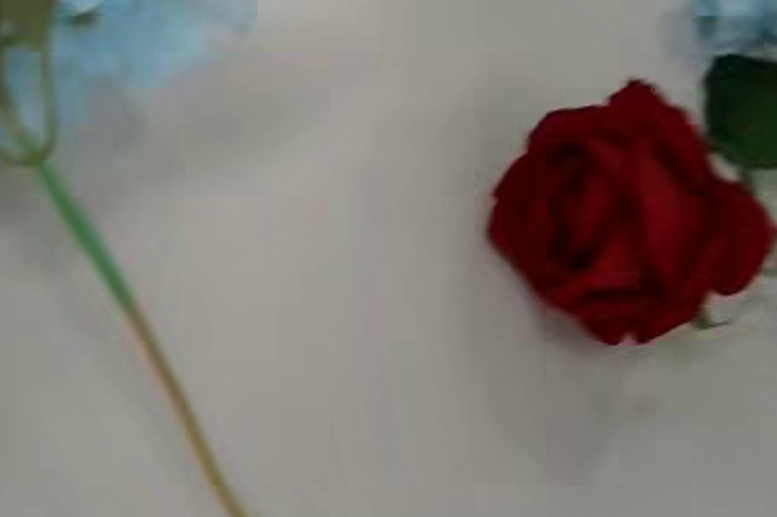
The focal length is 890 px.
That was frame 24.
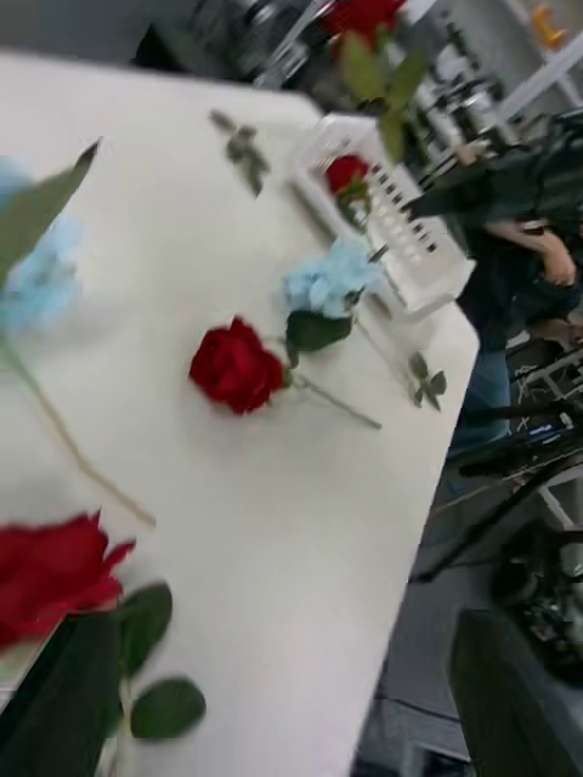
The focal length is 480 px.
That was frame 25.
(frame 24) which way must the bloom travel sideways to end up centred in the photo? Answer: Left
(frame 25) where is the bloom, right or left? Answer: Left
